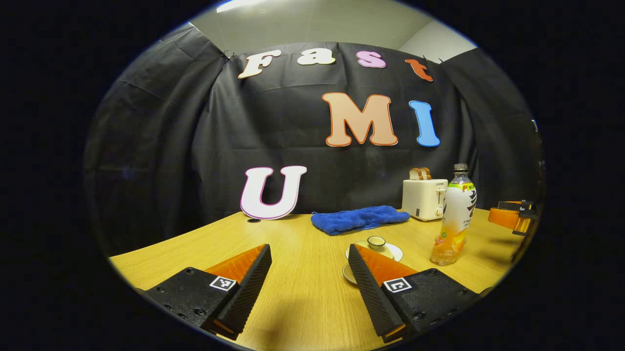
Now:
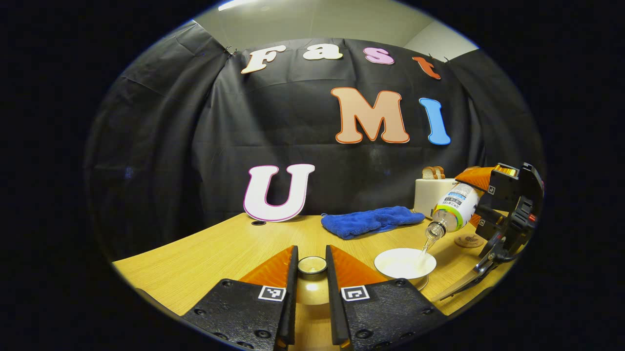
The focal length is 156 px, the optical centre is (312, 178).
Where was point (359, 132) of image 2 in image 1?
[348, 136]
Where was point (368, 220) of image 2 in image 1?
[353, 217]
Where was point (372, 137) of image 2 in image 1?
[361, 140]
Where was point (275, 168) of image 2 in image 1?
[270, 170]
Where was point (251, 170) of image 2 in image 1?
[247, 172]
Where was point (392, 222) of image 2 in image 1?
[377, 220]
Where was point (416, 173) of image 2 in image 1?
[404, 174]
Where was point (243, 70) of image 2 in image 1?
[240, 75]
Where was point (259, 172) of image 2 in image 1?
[254, 174]
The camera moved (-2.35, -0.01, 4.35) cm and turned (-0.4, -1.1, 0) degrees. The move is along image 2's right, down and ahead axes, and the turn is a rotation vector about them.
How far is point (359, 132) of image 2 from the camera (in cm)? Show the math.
Match in image 1: (348, 136)
Lens distortion: too large to triangulate
Depth by eye: about 63.4 cm
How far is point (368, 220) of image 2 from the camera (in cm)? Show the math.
Match in image 1: (353, 217)
Lens distortion: too large to triangulate
Depth by eye: about 39.4 cm
